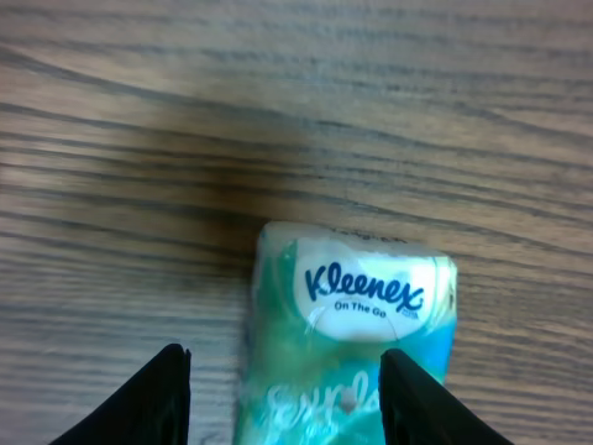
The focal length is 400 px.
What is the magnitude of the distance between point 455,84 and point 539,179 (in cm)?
4.2

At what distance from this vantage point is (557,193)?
0.422 ft

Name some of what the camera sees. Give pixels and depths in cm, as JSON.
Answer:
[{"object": "Kleenex pack", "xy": [355, 297], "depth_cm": 10.2}]

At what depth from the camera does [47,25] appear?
0.347ft

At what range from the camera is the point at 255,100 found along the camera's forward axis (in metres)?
0.114

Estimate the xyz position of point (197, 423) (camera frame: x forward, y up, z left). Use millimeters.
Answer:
(129, -65, 32)

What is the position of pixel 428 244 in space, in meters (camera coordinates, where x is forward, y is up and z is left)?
(0.127, -0.007, -0.042)

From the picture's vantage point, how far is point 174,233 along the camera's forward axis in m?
0.118

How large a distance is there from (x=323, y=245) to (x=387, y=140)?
0.135 ft

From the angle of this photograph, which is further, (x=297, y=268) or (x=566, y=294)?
(x=566, y=294)

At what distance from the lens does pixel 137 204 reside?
11.6 centimetres

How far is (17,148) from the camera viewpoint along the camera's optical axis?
4.33 inches

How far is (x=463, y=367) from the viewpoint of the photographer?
0.136m

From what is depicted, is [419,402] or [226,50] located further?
[226,50]

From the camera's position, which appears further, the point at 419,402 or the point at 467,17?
the point at 467,17

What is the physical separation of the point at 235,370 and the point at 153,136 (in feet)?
0.249

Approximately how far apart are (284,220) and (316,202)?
0.011 meters

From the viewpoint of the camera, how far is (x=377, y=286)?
10.2 centimetres
